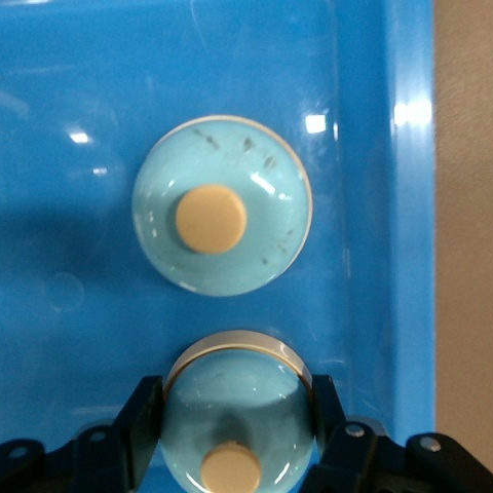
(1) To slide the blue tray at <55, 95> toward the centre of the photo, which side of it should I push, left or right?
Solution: left
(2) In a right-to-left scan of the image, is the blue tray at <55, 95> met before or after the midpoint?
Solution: after
